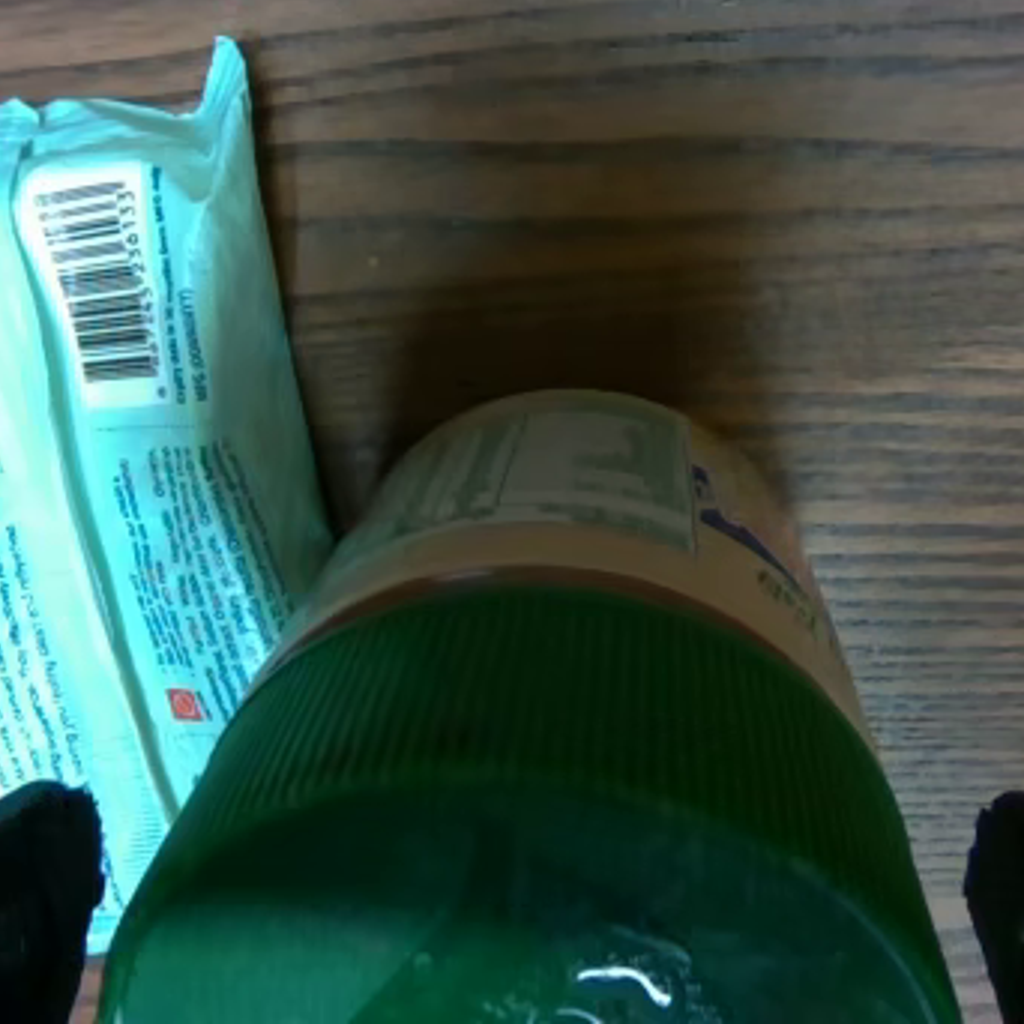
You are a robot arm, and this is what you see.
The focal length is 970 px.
Operator: Which one is farther, camera-wise: the green-lidded jar or the barcode? Tell me briefly.
Robot: I think the barcode.
Operator: How far is the barcode @ [91, 217] from the green-lidded jar @ [537, 818]? Tell me briefly.
Robot: I get 0.10 meters.
Operator: How long is the barcode physically? Tell me briefly.
Robot: My estimate is 0.02 meters.
